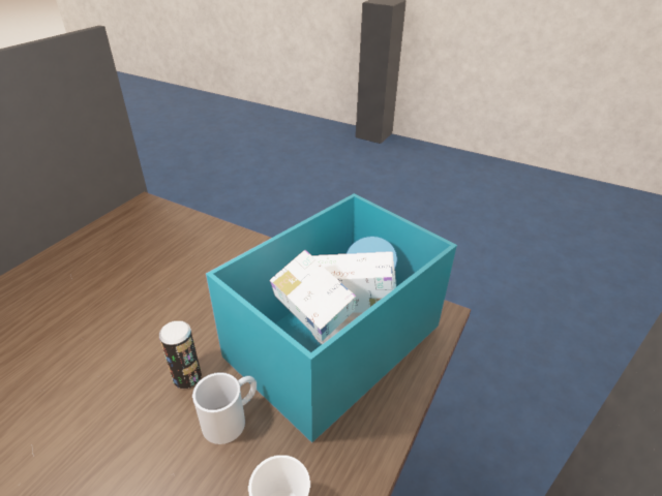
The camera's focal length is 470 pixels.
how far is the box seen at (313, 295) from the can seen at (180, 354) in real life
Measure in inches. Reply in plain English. Approximately 10.4 inches.
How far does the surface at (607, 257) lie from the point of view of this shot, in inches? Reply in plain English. The camera is 95.4 inches from the surface at (607, 257).
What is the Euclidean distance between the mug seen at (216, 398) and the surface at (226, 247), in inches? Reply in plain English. I get 18.9 inches.
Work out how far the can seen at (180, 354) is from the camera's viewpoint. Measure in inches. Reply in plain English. Estimated at 32.0 inches.
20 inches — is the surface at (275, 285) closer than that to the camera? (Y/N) N
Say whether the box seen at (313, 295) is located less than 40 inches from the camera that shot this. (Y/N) Y
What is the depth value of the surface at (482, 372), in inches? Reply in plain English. About 72.2 inches from the camera.
